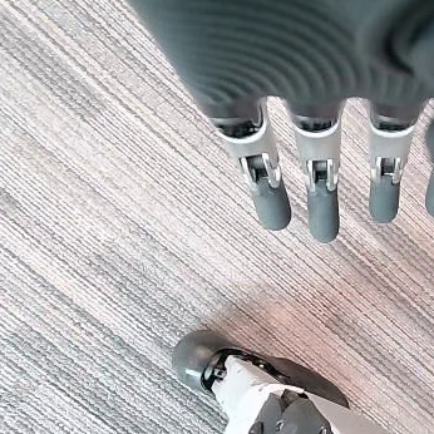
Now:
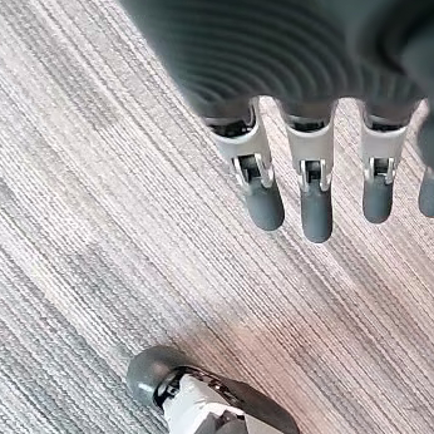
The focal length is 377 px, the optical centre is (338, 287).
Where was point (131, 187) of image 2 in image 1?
[134, 177]
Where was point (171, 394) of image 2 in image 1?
[218, 377]
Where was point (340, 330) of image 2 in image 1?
[371, 293]
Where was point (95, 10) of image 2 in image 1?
out of view
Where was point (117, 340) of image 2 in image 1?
[153, 335]
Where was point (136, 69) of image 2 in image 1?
[112, 48]
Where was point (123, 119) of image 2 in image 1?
[111, 105]
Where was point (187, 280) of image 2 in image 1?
[210, 264]
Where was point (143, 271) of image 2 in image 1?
[164, 262]
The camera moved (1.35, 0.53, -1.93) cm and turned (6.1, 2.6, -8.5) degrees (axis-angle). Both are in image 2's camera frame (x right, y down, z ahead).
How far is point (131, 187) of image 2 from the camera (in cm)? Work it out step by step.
Same point in image 1: (134, 177)
Lens distortion: small
Corrected for the turn = (134, 177) rotated by (-6.1, -2.6, 8.5) degrees = (133, 187)
Disparity in x = 133 - 131 = 2 px, too small to triangulate
Estimated depth: about 44.3 cm
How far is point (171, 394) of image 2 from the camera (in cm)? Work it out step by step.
Same point in image 1: (218, 377)
Lens distortion: small
Corrected for the turn = (218, 377) rotated by (-6.1, -2.6, 8.5) degrees = (179, 401)
Disparity in x = 179 - 171 = 8 px, too small to triangulate
Estimated depth: about 39.5 cm
